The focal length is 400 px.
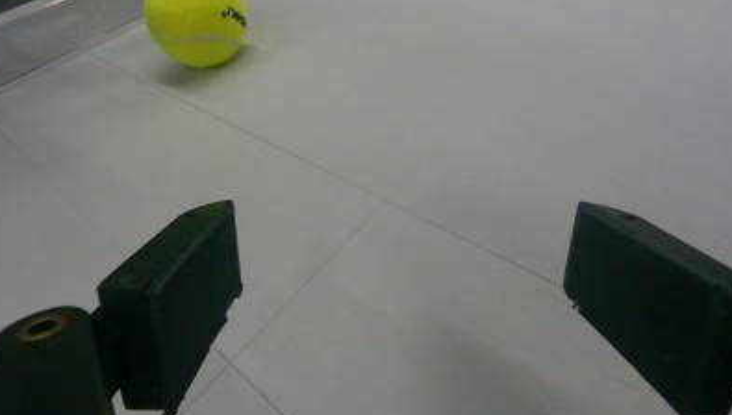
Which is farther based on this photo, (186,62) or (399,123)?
(186,62)

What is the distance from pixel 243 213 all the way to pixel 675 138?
0.688 ft

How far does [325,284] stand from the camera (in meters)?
0.16

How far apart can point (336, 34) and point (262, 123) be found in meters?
0.11

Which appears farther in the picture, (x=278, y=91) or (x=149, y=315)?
(x=278, y=91)

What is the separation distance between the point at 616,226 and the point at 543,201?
0.327ft

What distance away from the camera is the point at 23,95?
0.31 meters

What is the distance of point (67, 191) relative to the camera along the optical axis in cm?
22.8

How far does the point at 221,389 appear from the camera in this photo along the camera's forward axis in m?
0.14

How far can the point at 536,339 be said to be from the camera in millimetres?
138

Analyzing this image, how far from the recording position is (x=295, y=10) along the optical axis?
1.150 ft

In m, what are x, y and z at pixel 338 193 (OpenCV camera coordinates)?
(-0.013, -0.007, 0.196)

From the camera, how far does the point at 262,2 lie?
0.37 m

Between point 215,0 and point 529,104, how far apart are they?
208 mm

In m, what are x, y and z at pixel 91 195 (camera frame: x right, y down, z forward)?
(-0.153, -0.007, 0.223)

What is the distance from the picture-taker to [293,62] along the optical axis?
289 mm

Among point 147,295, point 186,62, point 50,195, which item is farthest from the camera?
point 186,62

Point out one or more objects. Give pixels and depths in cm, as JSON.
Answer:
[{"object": "ball", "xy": [195, 19], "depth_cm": 25.7}]
